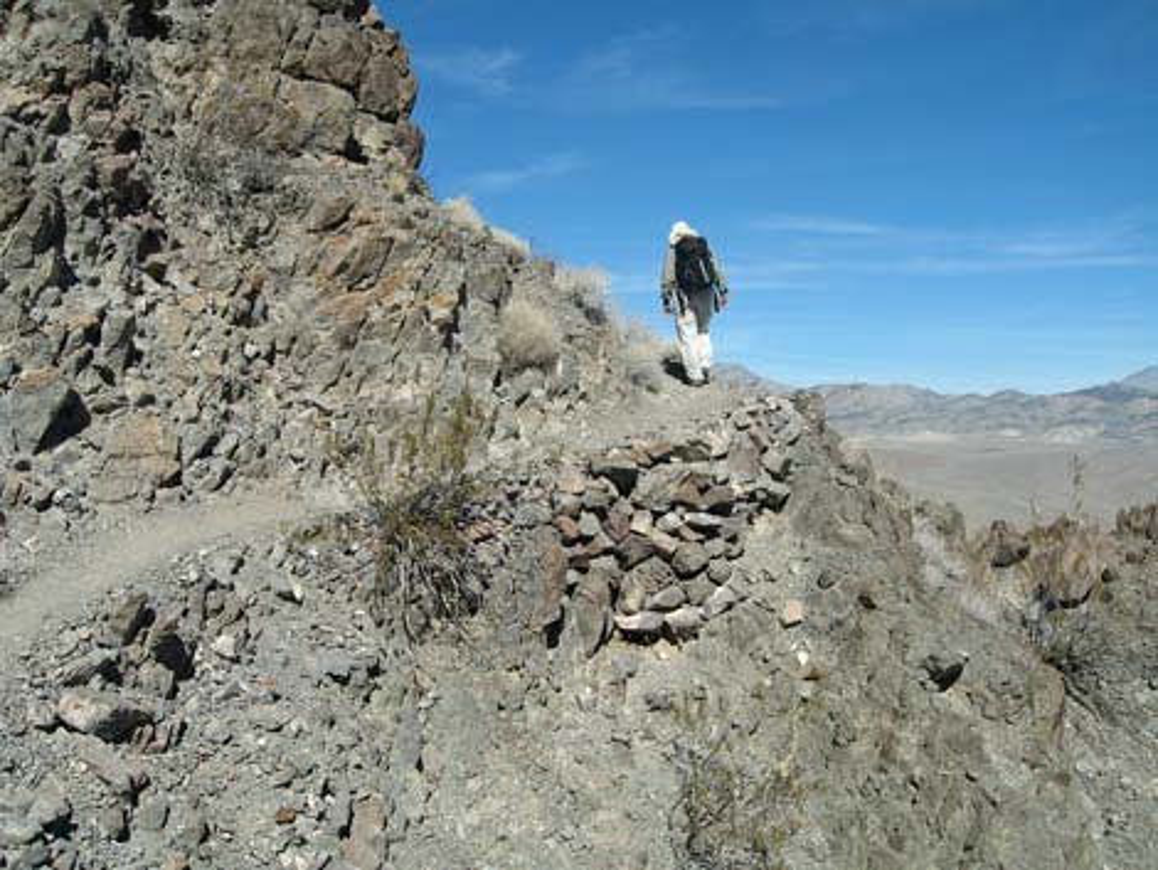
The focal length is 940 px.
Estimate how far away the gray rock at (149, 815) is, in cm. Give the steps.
Edge pixels: (151, 795), (151, 831)
Real span: about 22.9 cm
Span in the image = 831 - 795 = 36 px
Depth = focal length * real span / span in the image = 940 * 22.9 / 36 = 597.9 cm
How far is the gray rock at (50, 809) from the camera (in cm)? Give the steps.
Edge pixels: (36, 789), (69, 823)
Real span: about 27.5 cm
Span in the image = sqrt((69 - 36)^2 + (823 - 789)^2) = 47 px
Depth = focal length * real span / span in the image = 940 * 27.5 / 47 = 550.0 cm
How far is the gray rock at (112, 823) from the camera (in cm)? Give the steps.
Edge pixels: (114, 804), (114, 841)
Real span: about 22.2 cm
Span in the image = 841 - 804 = 37 px
Depth = focal length * real span / span in the image = 940 * 22.2 / 37 = 564.0 cm
